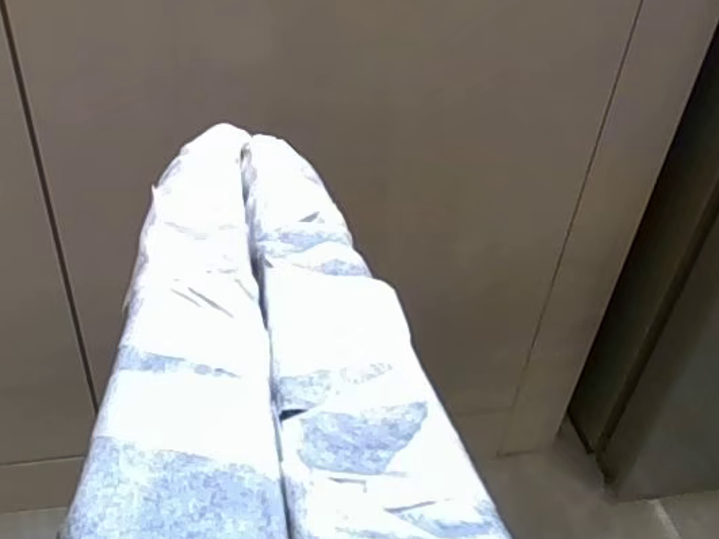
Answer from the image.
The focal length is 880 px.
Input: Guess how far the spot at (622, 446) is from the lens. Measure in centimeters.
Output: Estimated at 103.6 cm.
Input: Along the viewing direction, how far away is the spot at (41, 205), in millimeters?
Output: The camera is 689 mm from the spot at (41, 205).
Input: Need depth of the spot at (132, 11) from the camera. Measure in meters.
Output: Approximately 0.586 m.
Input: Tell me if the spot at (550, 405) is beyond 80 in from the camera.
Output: no
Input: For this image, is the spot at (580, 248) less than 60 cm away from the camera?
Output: no
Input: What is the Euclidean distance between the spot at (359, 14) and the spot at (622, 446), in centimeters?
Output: Straight line: 60.9 cm.
